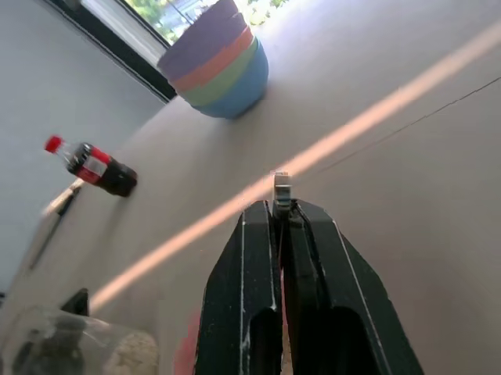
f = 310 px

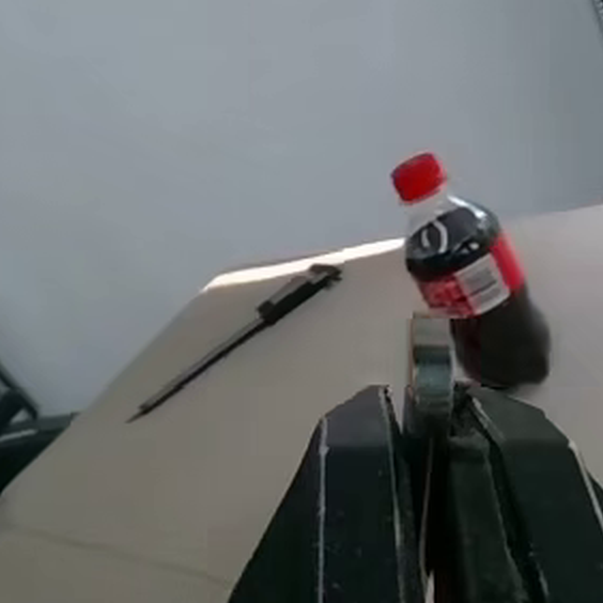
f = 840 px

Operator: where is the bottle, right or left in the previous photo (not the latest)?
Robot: left
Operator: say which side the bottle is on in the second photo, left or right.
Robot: right
